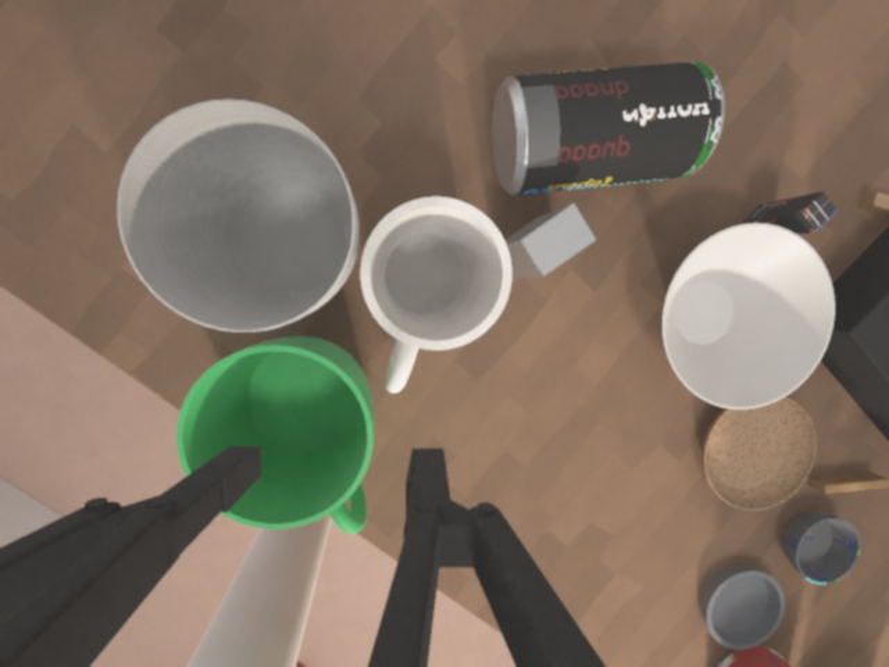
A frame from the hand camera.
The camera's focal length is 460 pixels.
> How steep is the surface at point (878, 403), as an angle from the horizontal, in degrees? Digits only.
90
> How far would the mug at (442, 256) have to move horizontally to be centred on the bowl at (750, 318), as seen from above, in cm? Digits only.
21
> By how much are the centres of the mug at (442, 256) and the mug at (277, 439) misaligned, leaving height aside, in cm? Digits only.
11
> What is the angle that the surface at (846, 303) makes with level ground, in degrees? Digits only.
90
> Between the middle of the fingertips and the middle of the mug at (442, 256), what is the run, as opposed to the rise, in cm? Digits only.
8
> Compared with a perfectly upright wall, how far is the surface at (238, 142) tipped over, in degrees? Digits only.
5
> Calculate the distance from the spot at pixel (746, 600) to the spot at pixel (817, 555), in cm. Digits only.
7
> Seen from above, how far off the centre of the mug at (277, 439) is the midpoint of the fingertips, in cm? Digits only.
4
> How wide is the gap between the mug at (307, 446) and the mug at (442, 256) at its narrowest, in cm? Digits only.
1
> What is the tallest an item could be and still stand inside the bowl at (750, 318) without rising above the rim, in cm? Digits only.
4
